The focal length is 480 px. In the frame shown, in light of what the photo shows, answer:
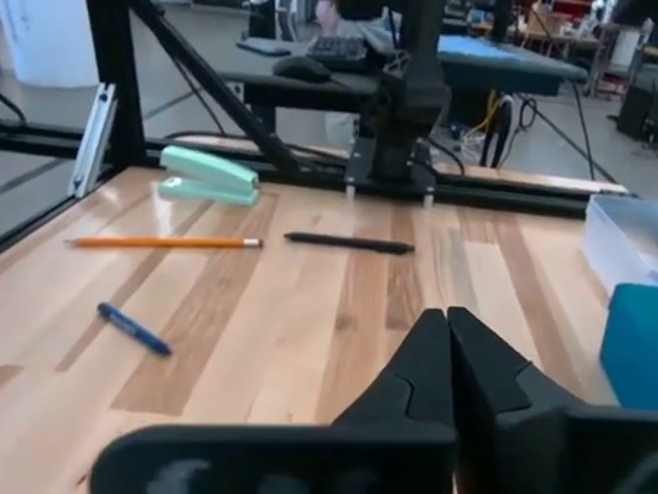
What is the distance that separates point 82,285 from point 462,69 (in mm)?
841

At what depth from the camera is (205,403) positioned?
12.97 inches

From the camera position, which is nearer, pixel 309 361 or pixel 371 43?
pixel 309 361

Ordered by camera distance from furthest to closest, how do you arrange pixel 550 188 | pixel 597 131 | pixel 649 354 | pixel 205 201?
pixel 597 131, pixel 550 188, pixel 205 201, pixel 649 354

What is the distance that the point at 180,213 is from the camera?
1.883 ft

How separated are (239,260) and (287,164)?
0.209 meters

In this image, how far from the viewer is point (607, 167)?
3.494 meters

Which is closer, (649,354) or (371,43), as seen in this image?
(649,354)

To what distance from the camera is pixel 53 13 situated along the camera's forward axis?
363.9 centimetres

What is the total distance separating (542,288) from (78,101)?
4082 mm

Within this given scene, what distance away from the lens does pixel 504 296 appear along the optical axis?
0.461 metres

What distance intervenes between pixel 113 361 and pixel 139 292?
8.7cm

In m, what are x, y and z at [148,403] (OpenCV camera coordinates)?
(-0.118, 0.104, 0.328)

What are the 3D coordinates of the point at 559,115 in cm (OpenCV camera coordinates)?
(242.7, -139.6, 477.6)

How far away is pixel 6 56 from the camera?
426.7 centimetres

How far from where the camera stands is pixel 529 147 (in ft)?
12.034

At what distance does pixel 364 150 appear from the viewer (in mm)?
724

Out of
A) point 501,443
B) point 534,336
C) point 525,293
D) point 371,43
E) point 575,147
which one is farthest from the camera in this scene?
point 575,147

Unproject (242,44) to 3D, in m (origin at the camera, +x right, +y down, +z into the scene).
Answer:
(-0.215, -0.512, 1.242)

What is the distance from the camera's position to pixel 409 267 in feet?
1.638

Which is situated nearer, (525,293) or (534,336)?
(534,336)

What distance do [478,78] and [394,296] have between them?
2.375ft

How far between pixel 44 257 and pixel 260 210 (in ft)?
0.737
